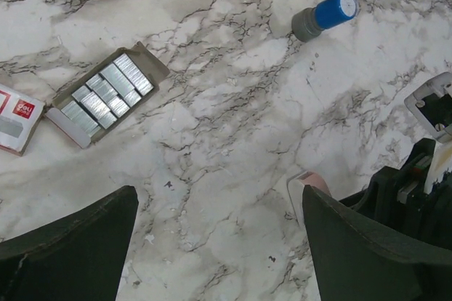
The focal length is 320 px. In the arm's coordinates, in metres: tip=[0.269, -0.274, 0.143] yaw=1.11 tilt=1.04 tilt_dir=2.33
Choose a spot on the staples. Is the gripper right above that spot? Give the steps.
Staples: at (108, 94)
Where the gripper would land: (143, 184)
Gap right in the picture ≈ -0.032 m
Gap up in the picture ≈ 0.068 m
Picture right, in the arm's axes = (cos(yaw), sin(yaw)) = (cos(1.11), sin(1.11)) = (0.445, 0.896)
Picture up, in the arm's axes = (-sin(yaw), cos(yaw)) = (-0.896, 0.445)
Move = gap right * picture right + gap up * picture up = -0.032 * (0.445, 0.896) + 0.068 * (-0.896, 0.445) = (-0.075, 0.002) m
Goal = tip + move = (0.269, -0.274) + (-0.075, 0.002) = (0.194, -0.272) m
Distance to move = sqrt((-0.075)^2 + 0.002^2) = 0.075 m
Lined up (within 0.02 m)? 0.075 >= 0.02, so no
